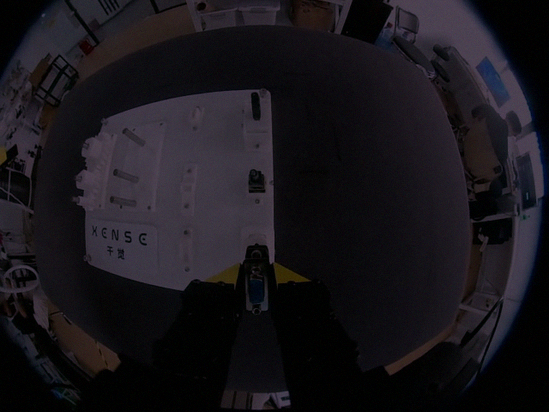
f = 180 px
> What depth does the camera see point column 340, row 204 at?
20.1 cm
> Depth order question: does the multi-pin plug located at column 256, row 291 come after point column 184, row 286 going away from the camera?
no
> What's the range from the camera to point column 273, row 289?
8.7 cm
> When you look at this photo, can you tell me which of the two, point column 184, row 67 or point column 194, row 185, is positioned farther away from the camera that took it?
point column 184, row 67
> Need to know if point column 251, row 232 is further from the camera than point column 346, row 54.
no
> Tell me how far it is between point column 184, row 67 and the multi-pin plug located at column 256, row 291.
33.8 cm
